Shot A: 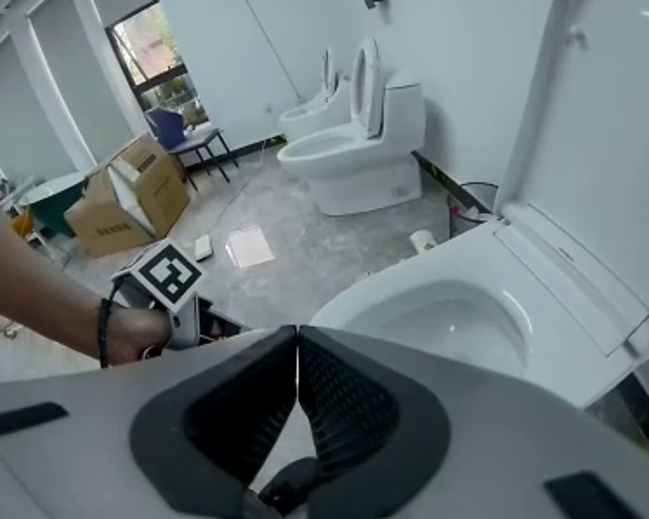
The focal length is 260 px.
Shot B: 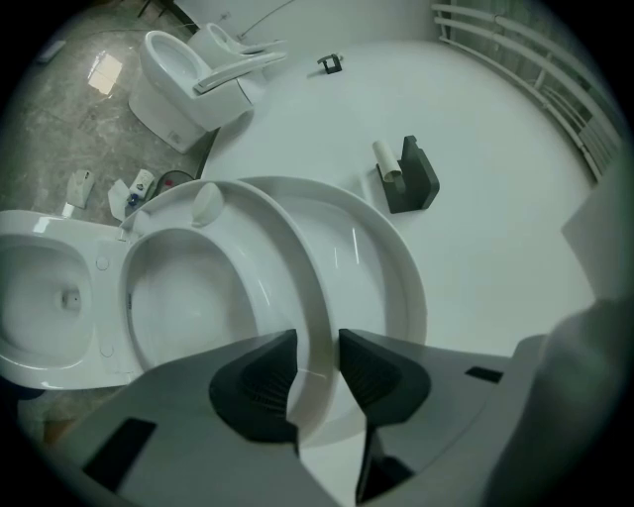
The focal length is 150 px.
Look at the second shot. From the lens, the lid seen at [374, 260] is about 0.18 m away.
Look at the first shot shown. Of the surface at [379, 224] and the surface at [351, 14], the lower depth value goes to the surface at [379, 224].
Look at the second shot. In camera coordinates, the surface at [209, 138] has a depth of 0.86 m.
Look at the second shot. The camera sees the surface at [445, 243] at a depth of 0.31 m.
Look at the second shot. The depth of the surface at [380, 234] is 0.17 m.
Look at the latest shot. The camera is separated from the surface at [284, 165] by 0.52 m.
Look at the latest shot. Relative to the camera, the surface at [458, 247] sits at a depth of 0.29 m.
